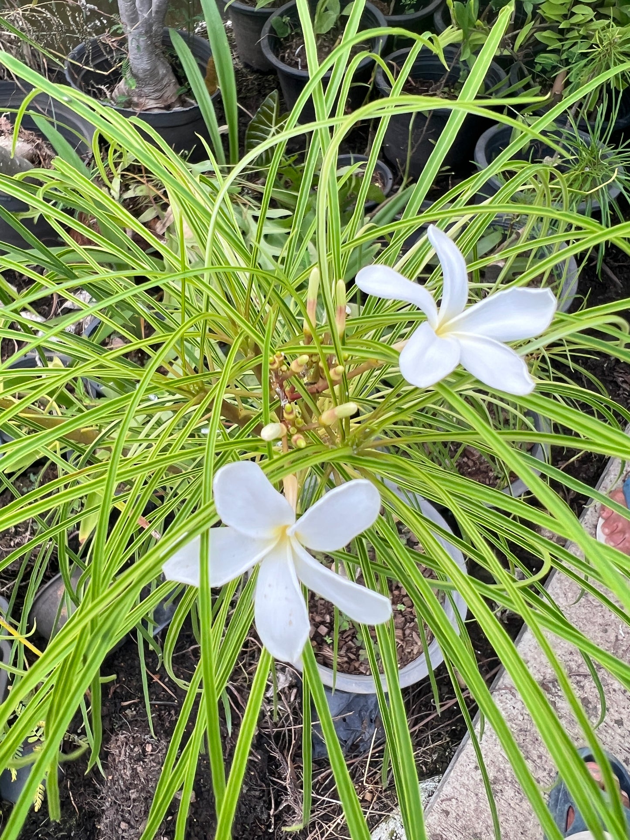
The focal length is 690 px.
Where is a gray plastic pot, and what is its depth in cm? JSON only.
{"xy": [434, 647], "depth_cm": 57.0}
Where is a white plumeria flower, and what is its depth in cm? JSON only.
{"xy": [284, 553], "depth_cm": 28.1}
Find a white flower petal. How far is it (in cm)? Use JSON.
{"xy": [280, 606], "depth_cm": 27.5}
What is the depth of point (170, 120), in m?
0.820
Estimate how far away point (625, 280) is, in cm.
84.0
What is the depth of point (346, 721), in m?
0.611
